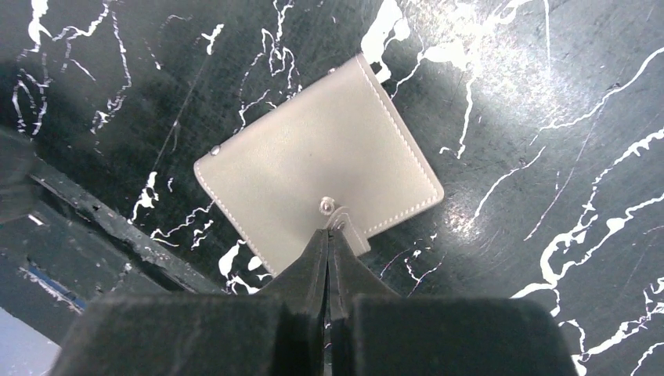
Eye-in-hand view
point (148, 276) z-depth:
9.4 inches
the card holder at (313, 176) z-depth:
6.6 inches
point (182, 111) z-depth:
7.3 inches
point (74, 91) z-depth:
7.7 inches
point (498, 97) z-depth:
6.0 inches
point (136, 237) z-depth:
9.0 inches
